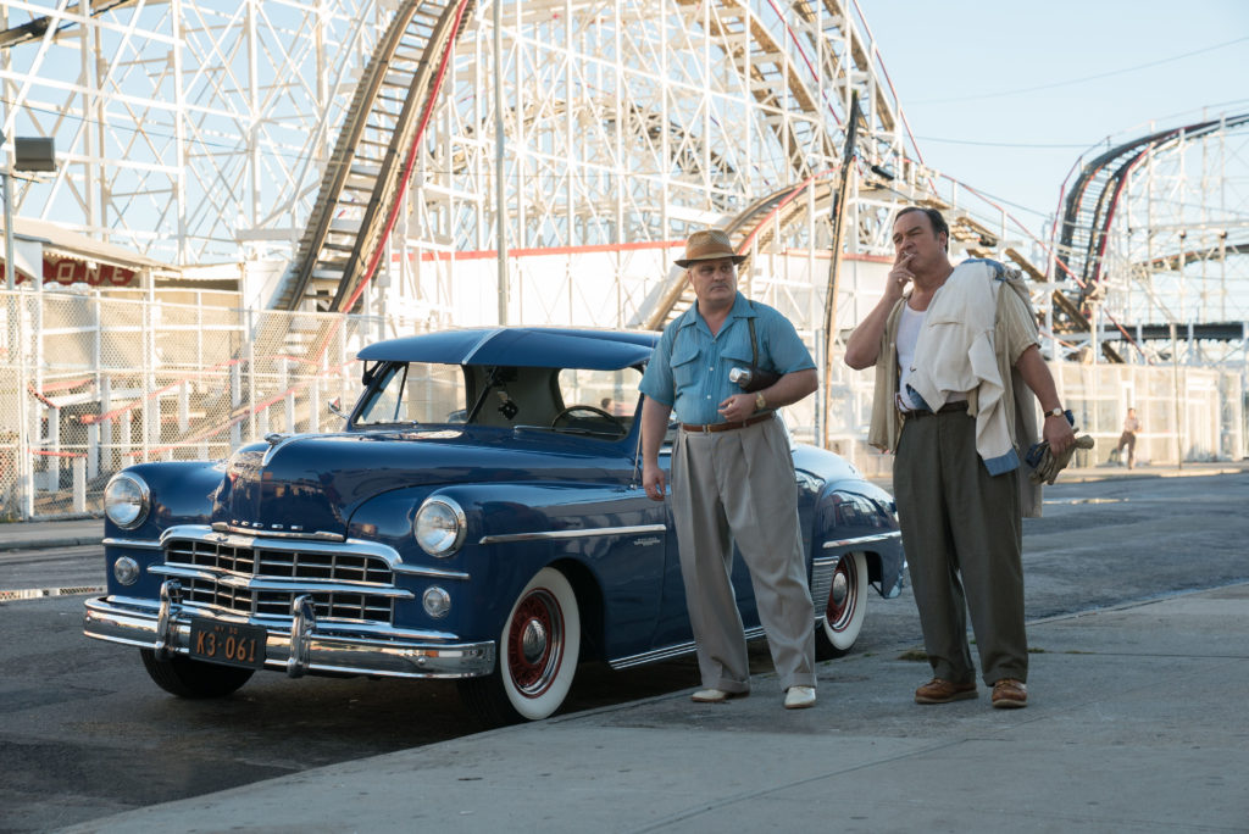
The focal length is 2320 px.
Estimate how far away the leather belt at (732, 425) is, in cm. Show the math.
Edge pixels: (679, 428), (775, 415)
Real size ≈ 36.7 cm
Size in pixels = √((775 − 679)² + (428 − 415)²) = 97 px
Distance = focal length × real size / size in pixels = 2320 × 36.7 / 97 = 877.8 cm
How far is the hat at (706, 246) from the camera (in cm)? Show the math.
Edge pixels: (675, 261), (746, 255)
Real size ≈ 27.1 cm
Size in pixels = √((746 − 675)² + (261 − 255)²) = 71 px
Distance = focal length × real size / size in pixels = 2320 × 27.1 / 71 = 885.5 cm
